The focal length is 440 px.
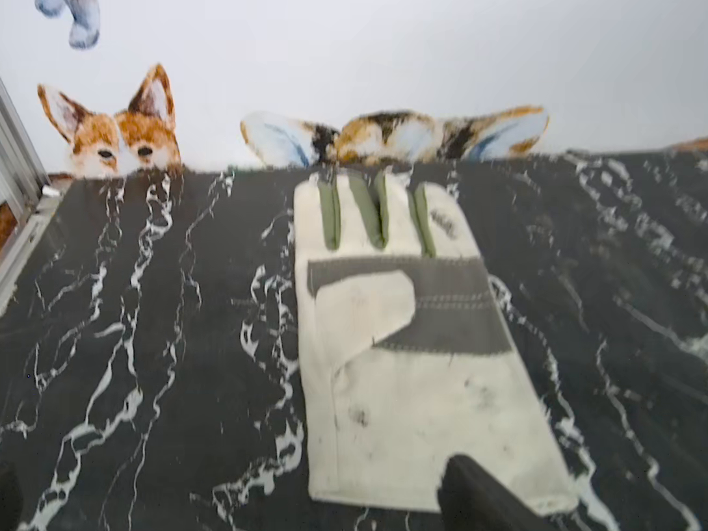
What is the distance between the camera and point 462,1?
0.374m

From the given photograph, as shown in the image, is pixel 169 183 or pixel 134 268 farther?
pixel 169 183

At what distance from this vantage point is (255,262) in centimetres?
35.3

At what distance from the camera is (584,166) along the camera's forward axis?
449 millimetres

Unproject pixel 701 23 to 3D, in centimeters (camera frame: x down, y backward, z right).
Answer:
(-18.0, -41.6, 25.9)

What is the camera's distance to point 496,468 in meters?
0.261

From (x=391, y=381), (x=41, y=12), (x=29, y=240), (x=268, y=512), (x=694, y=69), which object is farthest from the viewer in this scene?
(x=694, y=69)

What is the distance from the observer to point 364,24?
1.226 ft

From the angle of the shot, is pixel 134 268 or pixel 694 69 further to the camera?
pixel 694 69

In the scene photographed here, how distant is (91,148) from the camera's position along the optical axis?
412mm

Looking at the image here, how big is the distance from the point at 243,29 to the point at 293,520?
1.140 feet

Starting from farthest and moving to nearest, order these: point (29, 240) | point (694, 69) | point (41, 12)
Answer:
point (694, 69) > point (29, 240) > point (41, 12)

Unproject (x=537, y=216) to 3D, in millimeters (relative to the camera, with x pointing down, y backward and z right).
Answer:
(-39, -403, 139)

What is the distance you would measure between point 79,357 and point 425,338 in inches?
9.52

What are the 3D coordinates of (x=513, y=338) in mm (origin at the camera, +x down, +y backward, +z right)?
(43, -324, 95)

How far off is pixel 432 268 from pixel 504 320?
0.055m

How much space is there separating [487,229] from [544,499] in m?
0.190

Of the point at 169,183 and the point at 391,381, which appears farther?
the point at 169,183

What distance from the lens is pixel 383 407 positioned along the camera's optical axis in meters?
0.278

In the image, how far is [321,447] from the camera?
0.256m

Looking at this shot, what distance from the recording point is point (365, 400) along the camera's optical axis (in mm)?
278

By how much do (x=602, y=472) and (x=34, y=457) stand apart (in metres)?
0.317

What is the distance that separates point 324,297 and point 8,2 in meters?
0.366
